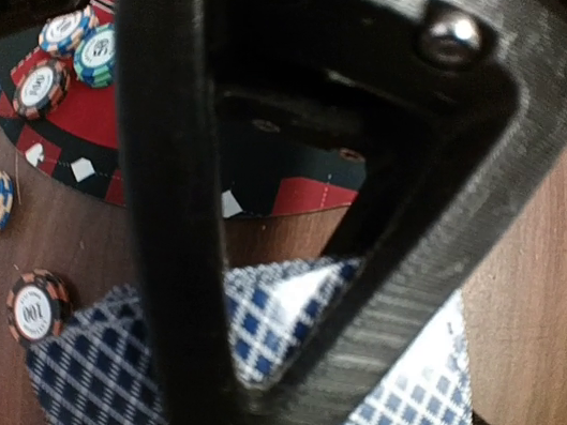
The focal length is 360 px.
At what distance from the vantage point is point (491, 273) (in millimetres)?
150

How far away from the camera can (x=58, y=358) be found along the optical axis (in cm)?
4.0

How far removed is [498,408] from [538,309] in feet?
0.172

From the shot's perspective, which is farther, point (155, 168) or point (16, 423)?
point (16, 423)

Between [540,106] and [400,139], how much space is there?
2.9 cm

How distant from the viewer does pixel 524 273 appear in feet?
0.486

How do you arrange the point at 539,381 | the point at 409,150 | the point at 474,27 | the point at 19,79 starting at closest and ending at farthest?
the point at 474,27, the point at 409,150, the point at 539,381, the point at 19,79

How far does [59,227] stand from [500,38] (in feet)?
0.656

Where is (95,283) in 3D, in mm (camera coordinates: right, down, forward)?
(-93, 34, 160)

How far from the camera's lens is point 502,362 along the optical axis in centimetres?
13.9

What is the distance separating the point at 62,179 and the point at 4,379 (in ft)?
0.400

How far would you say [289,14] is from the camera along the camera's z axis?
0.037 m

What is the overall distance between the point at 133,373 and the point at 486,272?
0.519 ft

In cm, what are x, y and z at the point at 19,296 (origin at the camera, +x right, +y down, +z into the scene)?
(-13.8, 4.1, 15.0)

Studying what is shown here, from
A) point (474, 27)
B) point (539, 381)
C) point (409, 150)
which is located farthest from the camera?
point (539, 381)

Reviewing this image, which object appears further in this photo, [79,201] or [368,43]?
[79,201]

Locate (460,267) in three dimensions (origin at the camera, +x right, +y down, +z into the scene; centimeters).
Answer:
(2.2, 0.7, 4.1)

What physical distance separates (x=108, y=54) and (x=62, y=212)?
0.092 meters

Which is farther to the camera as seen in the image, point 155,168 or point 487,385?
point 487,385

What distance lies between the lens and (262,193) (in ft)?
0.535

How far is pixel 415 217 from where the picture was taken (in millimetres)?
44

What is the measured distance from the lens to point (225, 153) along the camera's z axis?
16.9 cm

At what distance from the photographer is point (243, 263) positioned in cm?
15.7
